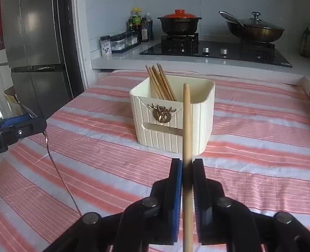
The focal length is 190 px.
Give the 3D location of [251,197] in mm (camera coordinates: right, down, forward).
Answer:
(160, 126, 288)

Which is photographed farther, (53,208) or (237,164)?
(237,164)

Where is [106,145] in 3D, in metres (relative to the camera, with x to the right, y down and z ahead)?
(-0.118, 0.046, 0.453)

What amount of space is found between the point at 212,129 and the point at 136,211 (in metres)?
0.42

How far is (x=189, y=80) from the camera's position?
43.8 centimetres

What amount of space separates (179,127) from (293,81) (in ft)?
1.97

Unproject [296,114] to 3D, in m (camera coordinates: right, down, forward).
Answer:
(0.423, -0.030, 0.468)

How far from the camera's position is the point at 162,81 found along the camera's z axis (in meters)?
0.45

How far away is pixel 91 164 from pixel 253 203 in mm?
330

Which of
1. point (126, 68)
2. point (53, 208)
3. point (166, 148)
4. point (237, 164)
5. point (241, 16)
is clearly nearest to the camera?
point (53, 208)

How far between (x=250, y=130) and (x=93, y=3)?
37.58 inches

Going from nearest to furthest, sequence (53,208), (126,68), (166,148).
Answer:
1. (53,208)
2. (166,148)
3. (126,68)

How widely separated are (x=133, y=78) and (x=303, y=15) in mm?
1155

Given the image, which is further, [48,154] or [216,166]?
[48,154]

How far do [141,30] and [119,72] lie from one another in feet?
1.72

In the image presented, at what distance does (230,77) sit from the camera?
28.83 inches

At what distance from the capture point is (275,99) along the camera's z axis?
0.55 meters

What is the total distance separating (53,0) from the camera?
769 mm

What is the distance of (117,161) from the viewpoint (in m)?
0.41

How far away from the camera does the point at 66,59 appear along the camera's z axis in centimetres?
93.7

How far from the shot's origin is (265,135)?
412 mm

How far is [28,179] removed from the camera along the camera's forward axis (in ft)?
1.20
